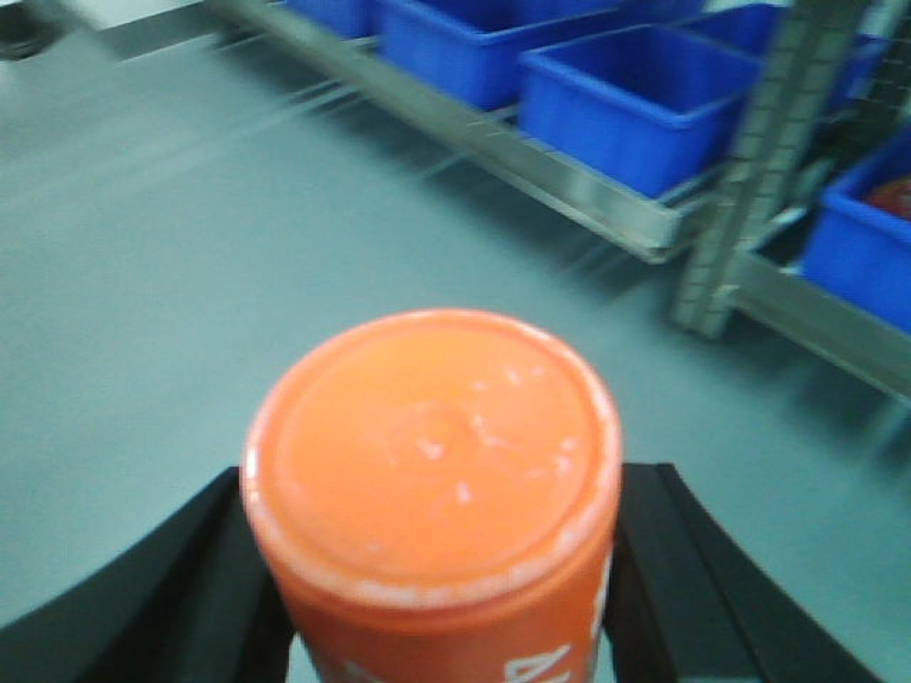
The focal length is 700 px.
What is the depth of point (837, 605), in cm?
109.9
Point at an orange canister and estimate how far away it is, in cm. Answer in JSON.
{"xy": [429, 456], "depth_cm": 9.6}
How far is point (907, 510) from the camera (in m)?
1.206
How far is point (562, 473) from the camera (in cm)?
9.3
